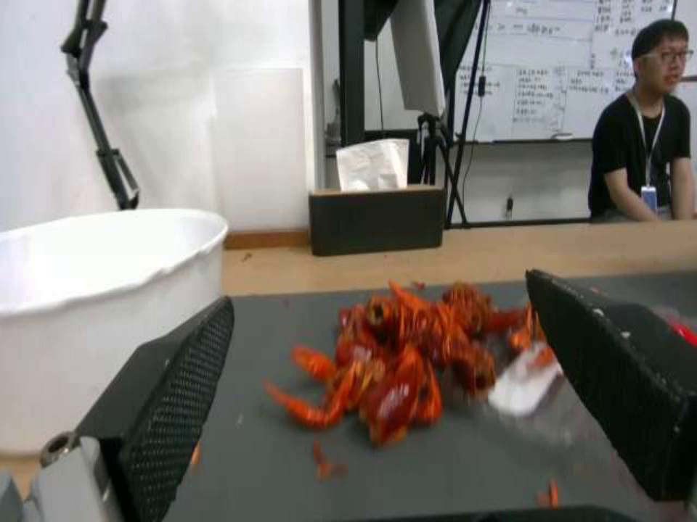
Question: If I'm looking through this camera, how far away is the spot at (496,147)?
Answer: about 266.5 centimeters

Question: In terms of distance from the camera, by what margin does the spot at (659,165) exceed the spot at (49,127)?
Answer: about 111.6 centimeters

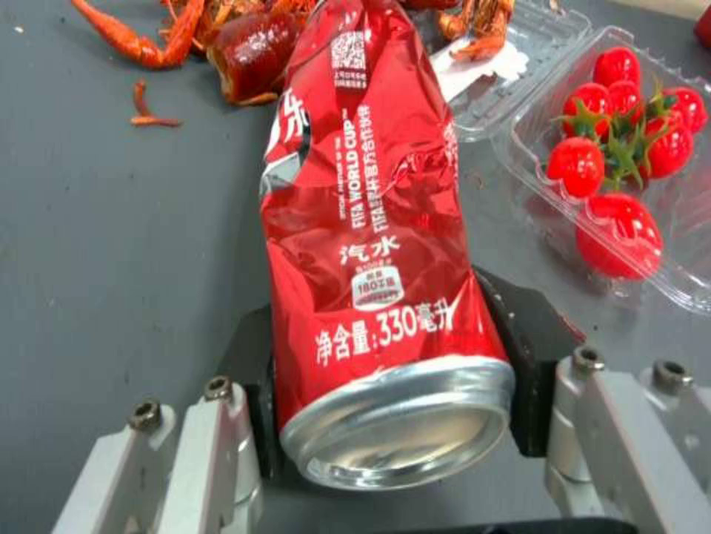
Question: If I'm looking through this camera, how far away is the spot at (635,29)?
Answer: about 37.6 centimeters

Question: In terms of distance from the camera, by what margin does the spot at (655,294) exceed the spot at (385,130)?
Answer: about 6.9 centimeters

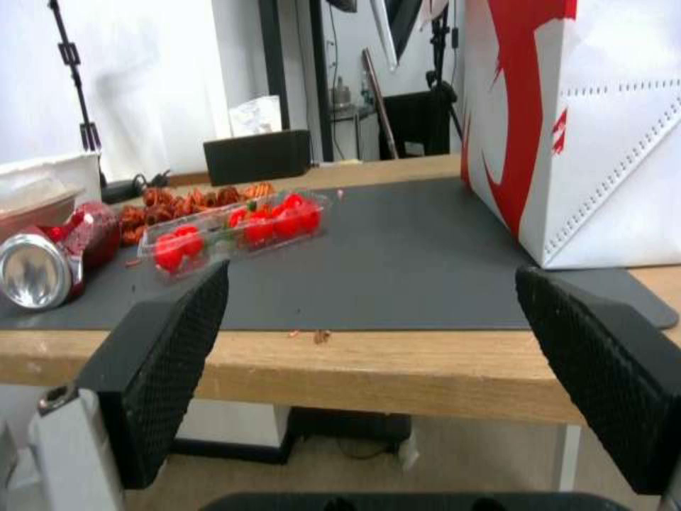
Question: If I'm looking through this camera, how far away is the spot at (238,199)?
Answer: about 53.1 centimeters

Question: In terms of distance from the camera, by what margin does the spot at (322,52) exceed the spot at (176,403)?
Answer: about 132.2 centimeters

